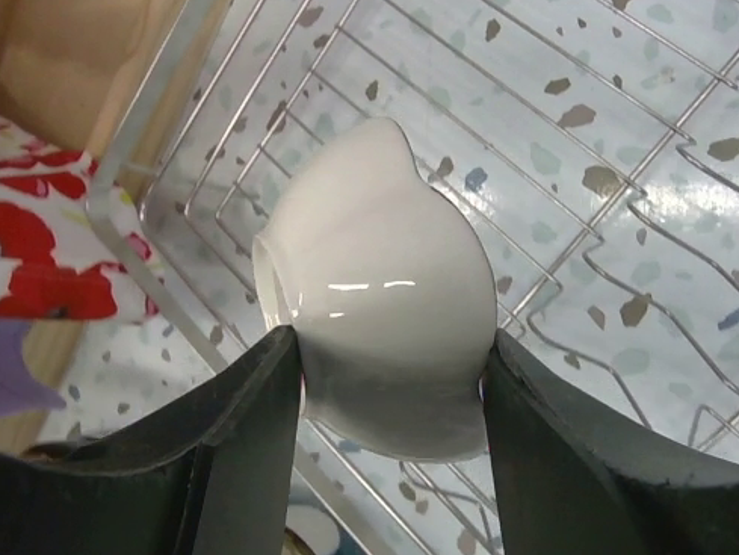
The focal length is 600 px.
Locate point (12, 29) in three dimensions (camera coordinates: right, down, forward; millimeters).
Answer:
(-314, -219, 530)

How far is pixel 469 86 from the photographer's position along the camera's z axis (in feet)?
1.132

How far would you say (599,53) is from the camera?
311 mm

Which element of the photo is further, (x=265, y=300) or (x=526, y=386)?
(x=265, y=300)

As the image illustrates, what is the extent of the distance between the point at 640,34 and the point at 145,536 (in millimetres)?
330

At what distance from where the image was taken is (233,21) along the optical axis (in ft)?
1.390

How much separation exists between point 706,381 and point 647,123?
0.136 metres

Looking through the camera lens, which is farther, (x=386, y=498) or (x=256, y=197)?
(x=256, y=197)

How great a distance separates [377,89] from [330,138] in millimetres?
44

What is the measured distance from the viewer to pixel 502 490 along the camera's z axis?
0.382 ft

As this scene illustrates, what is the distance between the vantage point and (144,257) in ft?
1.113

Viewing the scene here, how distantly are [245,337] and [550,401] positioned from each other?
13.99 inches

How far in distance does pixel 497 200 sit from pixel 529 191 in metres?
0.019

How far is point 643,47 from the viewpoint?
0.985 feet

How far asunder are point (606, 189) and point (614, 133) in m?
0.030

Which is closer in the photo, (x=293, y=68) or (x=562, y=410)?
(x=562, y=410)

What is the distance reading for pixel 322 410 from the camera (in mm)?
151

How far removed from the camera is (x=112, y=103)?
0.405m

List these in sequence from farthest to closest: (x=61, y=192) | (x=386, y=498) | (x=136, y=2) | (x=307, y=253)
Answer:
(x=136, y=2) → (x=386, y=498) → (x=61, y=192) → (x=307, y=253)

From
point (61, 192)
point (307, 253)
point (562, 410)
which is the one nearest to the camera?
point (562, 410)

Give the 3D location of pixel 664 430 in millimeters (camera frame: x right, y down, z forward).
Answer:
(154, 80, 303)

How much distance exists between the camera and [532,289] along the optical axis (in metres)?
0.332

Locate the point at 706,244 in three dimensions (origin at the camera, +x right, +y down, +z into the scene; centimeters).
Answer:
(17.0, -1.7, 29.0)
